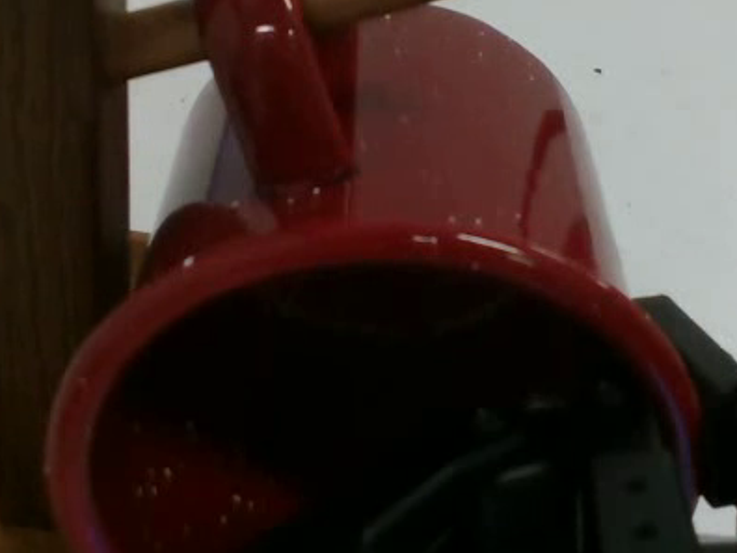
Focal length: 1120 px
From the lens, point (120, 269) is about 20 centimetres away.
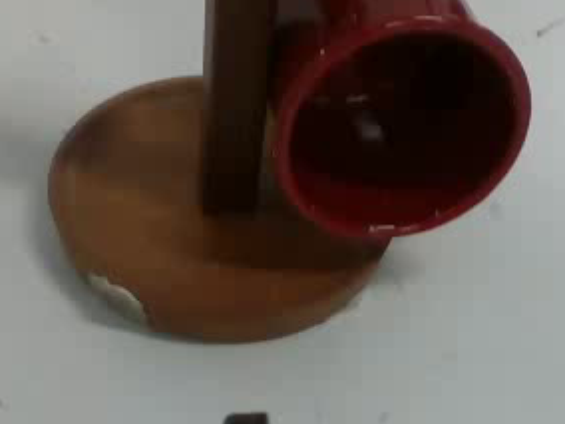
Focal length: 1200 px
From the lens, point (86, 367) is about 46 centimetres away.
